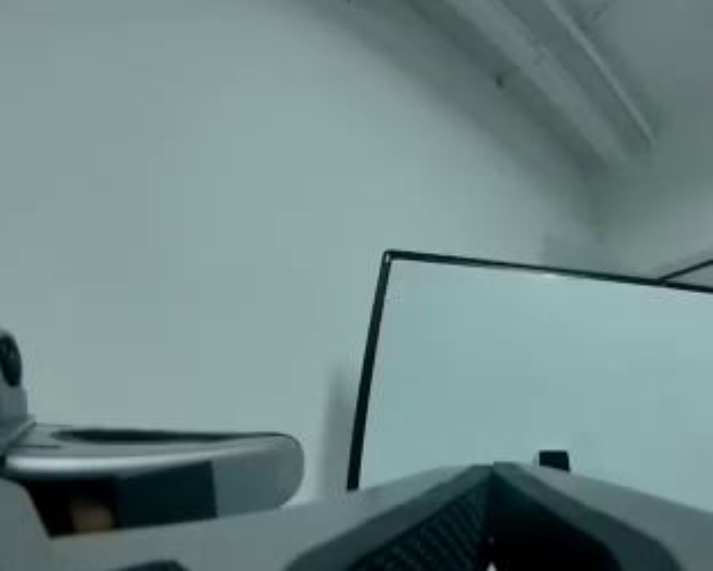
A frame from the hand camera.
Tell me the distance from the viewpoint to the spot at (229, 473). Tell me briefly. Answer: It's 11.5 centimeters away.
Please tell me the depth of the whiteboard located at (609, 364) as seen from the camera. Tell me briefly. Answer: Depth: 50.9 centimeters.
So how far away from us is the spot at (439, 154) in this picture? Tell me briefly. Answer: 136.2 centimeters.
